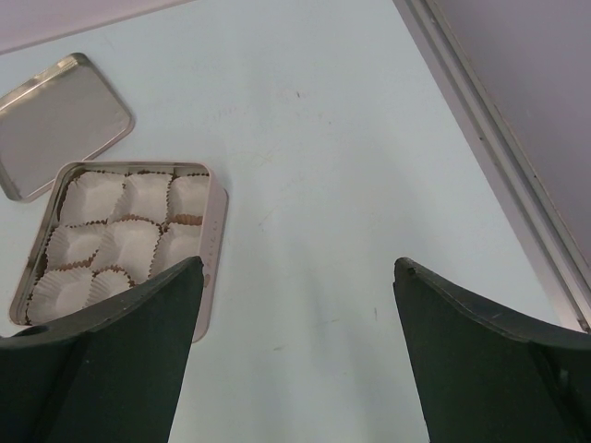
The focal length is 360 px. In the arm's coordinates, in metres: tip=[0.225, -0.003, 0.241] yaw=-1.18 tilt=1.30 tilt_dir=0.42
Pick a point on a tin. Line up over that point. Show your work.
Tin: at (214, 244)
Going straight down, the gripper lands at: (327, 331)
Gap right in the picture ≈ -0.116 m
Gap up in the picture ≈ 0.090 m
Picture right, in the arm's axes = (cos(yaw), sin(yaw)) = (cos(-1.18), sin(-1.18)) = (0.381, -0.925)
Picture up, in the arm's axes = (-sin(yaw), cos(yaw)) = (0.925, 0.381)
Move = gap right * picture right + gap up * picture up = -0.116 * (0.381, -0.925) + 0.090 * (0.925, 0.381) = (0.039, 0.142) m
New position = tip + move = (0.225, -0.003) + (0.039, 0.142) = (0.264, 0.139) m
Distance to move = sqrt(0.039^2 + 0.142^2) = 0.147 m
Lined up before the move (within 0.02 m)? 0.147 >= 0.02, so no
